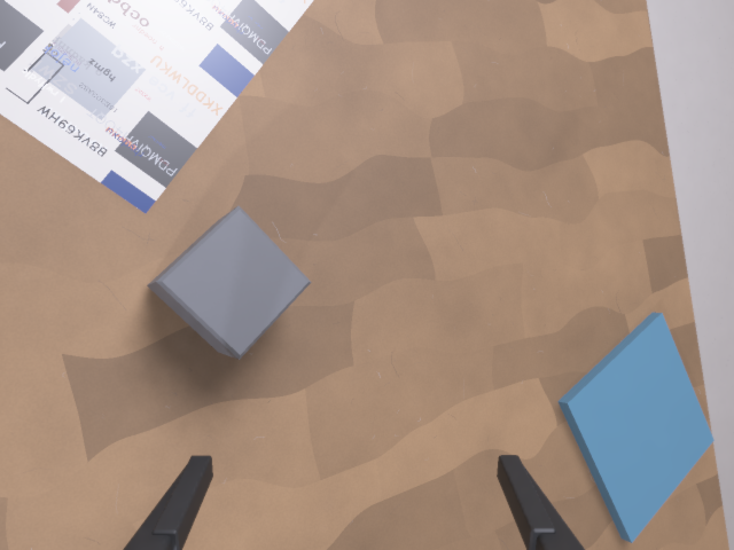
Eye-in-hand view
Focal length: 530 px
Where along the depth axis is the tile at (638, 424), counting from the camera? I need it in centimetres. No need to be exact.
About 30 centimetres from the camera.

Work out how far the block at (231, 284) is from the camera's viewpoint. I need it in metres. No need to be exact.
It's about 0.17 metres away.

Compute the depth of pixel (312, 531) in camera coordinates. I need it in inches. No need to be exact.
It's roughly 9 inches from the lens.

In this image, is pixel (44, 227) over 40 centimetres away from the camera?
No

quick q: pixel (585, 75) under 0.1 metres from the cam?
No

